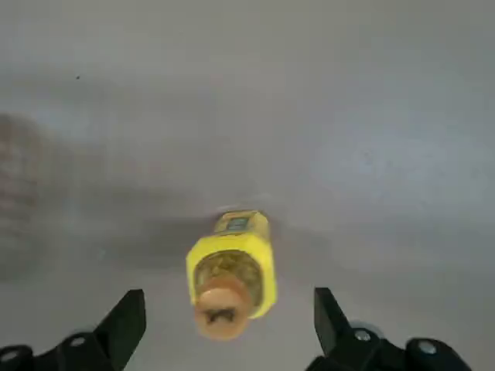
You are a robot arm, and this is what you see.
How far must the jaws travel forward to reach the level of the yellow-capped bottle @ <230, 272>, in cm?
4.1

